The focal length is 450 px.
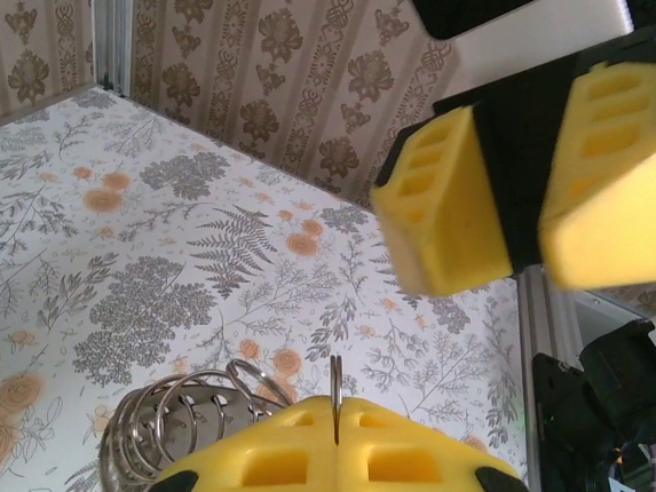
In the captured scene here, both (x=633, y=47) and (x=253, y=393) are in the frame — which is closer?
(x=633, y=47)

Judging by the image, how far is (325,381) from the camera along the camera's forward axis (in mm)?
432

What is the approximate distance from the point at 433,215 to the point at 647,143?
4.4 cm

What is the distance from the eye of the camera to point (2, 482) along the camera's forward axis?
11.56 inches

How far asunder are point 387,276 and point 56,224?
0.384 meters

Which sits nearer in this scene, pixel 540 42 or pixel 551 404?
pixel 540 42

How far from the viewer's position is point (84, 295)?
0.416 m

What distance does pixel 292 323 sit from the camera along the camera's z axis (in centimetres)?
47.2

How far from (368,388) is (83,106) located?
1.811 feet

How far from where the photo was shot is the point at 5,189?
1.574 ft

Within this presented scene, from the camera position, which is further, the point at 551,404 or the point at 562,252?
the point at 551,404

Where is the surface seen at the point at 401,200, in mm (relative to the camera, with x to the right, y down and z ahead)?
(19, -12, 119)

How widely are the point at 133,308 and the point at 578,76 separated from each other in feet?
1.340

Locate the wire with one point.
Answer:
(336, 391)

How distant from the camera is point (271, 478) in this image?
7.2 cm

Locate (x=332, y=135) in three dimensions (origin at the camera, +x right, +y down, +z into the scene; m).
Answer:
(0.007, -0.173, 0.703)

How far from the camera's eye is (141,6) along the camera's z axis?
67.7cm

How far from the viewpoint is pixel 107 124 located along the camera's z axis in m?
0.625
